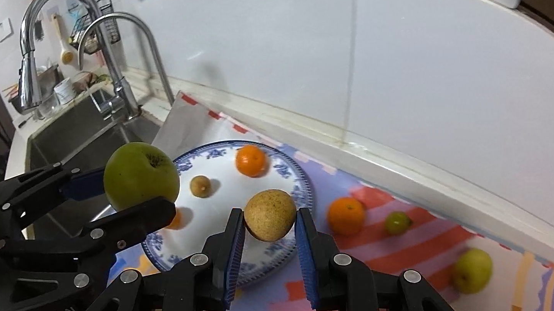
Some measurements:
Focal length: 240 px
Along the viewing direction, how far away is the mandarin at 252,160? It's 11.8 in away.
Which is further off, the striped mat at 420,256 or the blue-patterned plate at 297,179? The farther one is the blue-patterned plate.
Which is nearer to the camera, would you say: the small brown fruit at 200,186 or the brownish-yellow round fruit at 270,219? The brownish-yellow round fruit sits closer.
Is it the small green citrus at 397,222 or the green apple at 141,176 that's closer to the camera? The green apple is closer to the camera.
